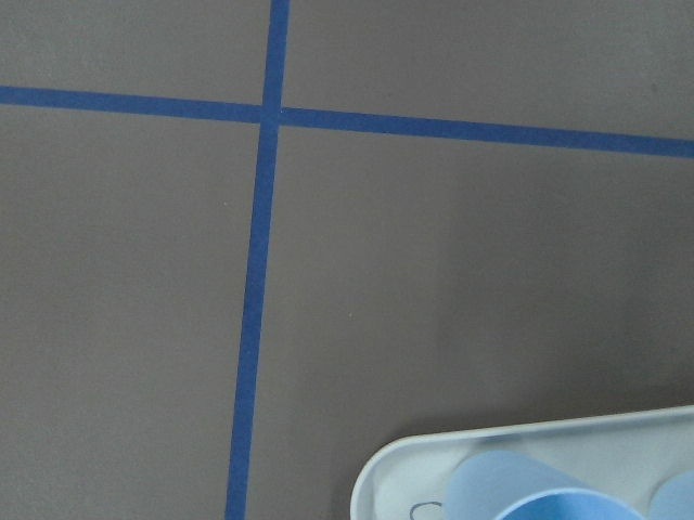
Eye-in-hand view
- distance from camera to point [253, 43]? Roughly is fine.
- It's about 10 in away.
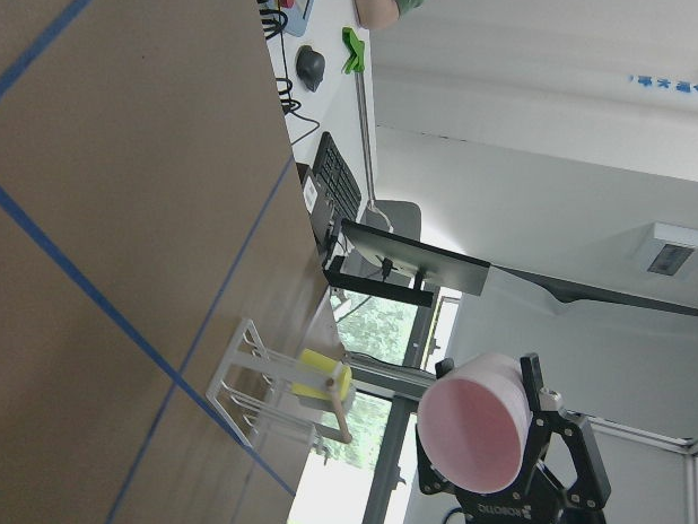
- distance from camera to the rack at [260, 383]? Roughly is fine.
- It's about 31 in away.
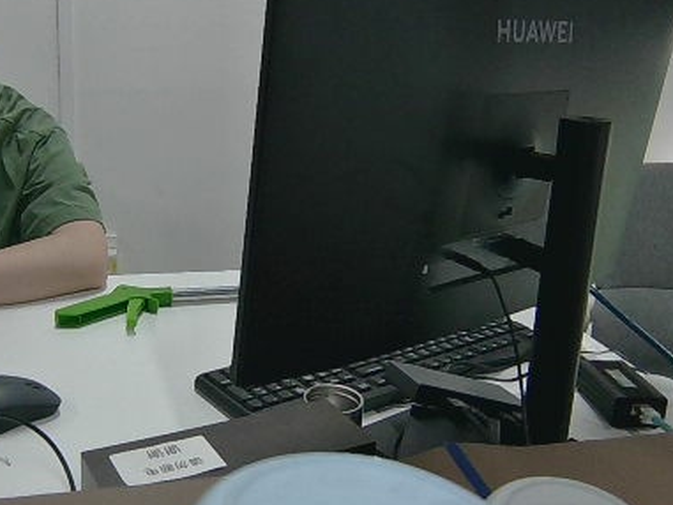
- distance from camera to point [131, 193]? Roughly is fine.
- It's about 94 in away.
